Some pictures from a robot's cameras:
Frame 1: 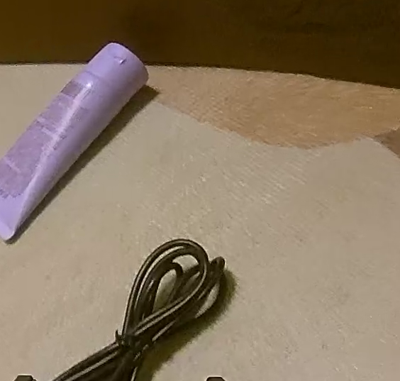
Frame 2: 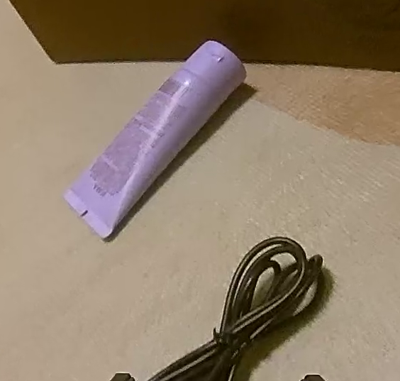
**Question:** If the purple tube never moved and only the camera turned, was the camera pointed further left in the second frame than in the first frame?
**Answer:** yes

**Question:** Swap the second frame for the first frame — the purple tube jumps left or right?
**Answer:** left

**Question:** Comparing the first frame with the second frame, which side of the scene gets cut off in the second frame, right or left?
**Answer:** right

